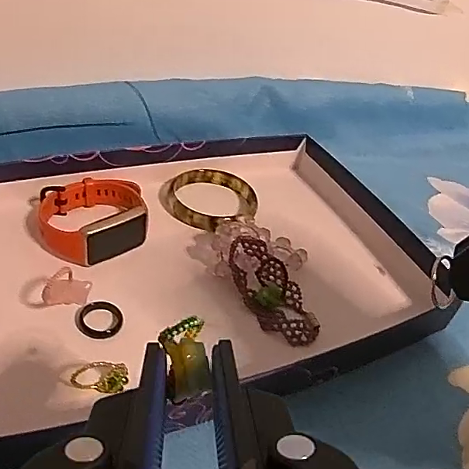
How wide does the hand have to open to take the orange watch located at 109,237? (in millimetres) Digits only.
63

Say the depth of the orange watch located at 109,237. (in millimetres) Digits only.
264

